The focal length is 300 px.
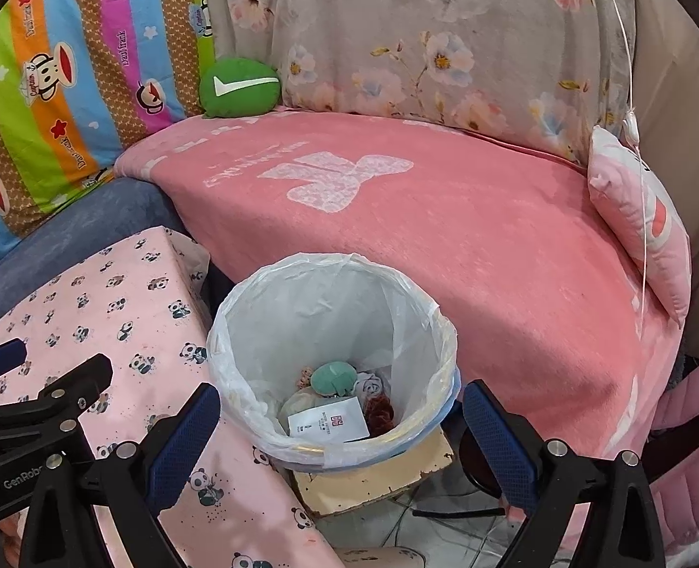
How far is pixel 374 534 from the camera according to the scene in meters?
0.664

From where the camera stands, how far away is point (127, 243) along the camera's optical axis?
47.3cm

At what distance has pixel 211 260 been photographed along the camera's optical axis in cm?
68.0

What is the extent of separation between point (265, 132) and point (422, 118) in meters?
0.503

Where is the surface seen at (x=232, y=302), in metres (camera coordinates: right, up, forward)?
(-0.128, -0.019, 0.315)

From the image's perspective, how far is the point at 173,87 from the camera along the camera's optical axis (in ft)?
2.862

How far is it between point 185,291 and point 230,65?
114.8 cm

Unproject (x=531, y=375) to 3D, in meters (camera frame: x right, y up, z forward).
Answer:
(0.219, -0.106, 0.303)

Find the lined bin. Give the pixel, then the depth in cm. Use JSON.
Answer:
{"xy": [336, 316], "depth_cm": 44.0}

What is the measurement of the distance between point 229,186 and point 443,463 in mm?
619

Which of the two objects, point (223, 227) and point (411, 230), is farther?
point (223, 227)

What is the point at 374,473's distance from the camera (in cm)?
41.2

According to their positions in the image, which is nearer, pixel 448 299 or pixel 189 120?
pixel 448 299

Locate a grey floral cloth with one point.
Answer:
(438, 48)

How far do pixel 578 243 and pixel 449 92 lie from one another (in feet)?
2.049

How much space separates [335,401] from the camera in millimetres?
431

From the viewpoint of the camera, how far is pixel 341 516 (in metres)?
0.707

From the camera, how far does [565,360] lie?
0.266 m

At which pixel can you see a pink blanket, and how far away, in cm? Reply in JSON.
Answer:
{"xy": [462, 248], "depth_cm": 37.8}

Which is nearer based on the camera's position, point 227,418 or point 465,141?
point 227,418
